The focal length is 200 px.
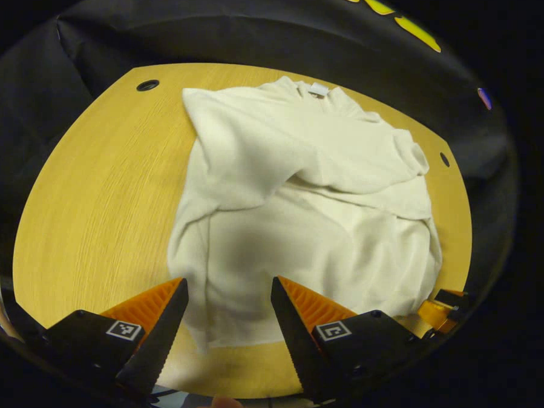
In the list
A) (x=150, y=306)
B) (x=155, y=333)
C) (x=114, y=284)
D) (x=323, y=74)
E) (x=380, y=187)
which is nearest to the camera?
(x=155, y=333)

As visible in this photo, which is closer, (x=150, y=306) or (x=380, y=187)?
(x=150, y=306)

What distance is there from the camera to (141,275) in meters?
0.168

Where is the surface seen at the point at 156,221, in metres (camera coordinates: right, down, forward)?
(-0.133, 0.024, 0.195)

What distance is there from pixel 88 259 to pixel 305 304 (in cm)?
25.8

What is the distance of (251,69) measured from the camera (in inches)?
13.67

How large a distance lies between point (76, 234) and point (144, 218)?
0.120 meters

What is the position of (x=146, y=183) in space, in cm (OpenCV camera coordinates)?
(-16.1, -3.0, 21.0)

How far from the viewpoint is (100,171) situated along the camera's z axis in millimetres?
201

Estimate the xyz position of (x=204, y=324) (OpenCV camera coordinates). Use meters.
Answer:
(-0.060, 0.139, 0.152)

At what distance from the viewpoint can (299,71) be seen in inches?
14.23

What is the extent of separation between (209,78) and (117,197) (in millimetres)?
331

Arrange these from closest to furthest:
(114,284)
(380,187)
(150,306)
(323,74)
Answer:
1. (150,306)
2. (114,284)
3. (380,187)
4. (323,74)

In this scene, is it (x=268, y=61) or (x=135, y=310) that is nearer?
(x=135, y=310)

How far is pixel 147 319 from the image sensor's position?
65mm

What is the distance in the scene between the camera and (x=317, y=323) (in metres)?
0.079

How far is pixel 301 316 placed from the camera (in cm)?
8.7

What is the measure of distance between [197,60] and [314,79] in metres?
0.296

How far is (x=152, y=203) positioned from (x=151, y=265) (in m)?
0.086

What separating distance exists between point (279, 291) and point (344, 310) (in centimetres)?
5.4

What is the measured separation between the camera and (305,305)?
101mm

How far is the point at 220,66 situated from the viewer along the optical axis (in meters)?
0.338

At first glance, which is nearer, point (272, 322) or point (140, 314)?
point (140, 314)
